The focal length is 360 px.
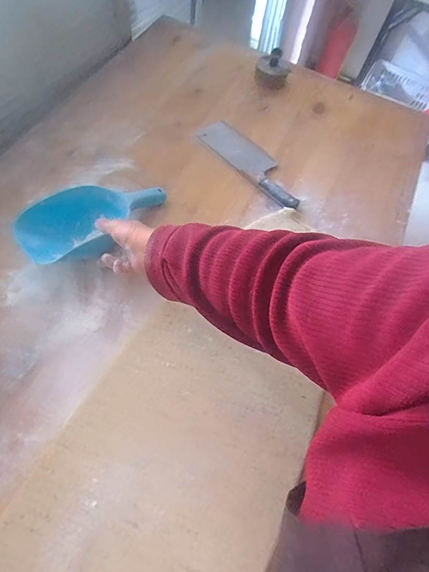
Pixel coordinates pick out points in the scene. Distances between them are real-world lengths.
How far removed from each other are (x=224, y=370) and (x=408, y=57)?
7.384ft

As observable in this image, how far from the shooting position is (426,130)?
2.912ft

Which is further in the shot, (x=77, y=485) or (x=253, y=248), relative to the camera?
(x=77, y=485)

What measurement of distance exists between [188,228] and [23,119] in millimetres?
589

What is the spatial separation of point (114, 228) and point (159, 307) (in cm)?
14.5

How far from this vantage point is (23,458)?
47.1cm

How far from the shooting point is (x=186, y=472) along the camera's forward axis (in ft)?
1.57

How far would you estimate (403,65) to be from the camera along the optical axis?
2.01 meters

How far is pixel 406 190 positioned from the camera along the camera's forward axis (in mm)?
803

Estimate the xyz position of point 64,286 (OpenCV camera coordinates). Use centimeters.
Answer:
(-24.9, 0.1, 58.8)

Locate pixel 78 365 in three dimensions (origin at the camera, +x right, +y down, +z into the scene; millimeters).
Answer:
(-204, 120, 533)

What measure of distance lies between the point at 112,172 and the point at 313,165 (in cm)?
43.2

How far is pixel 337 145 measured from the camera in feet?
2.76

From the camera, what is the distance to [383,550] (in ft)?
0.56

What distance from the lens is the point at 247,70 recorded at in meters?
0.89

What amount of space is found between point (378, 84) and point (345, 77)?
8.06 inches

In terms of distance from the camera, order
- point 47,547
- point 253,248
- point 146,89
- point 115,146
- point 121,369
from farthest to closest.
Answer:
1. point 146,89
2. point 115,146
3. point 121,369
4. point 47,547
5. point 253,248

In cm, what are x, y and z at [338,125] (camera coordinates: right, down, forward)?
(30.4, -39.3, 86.9)

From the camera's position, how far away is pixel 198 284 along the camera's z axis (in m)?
0.41

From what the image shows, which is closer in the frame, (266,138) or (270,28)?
(266,138)

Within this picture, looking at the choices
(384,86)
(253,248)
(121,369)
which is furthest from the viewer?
(384,86)

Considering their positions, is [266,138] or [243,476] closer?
[243,476]

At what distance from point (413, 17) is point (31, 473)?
2285mm
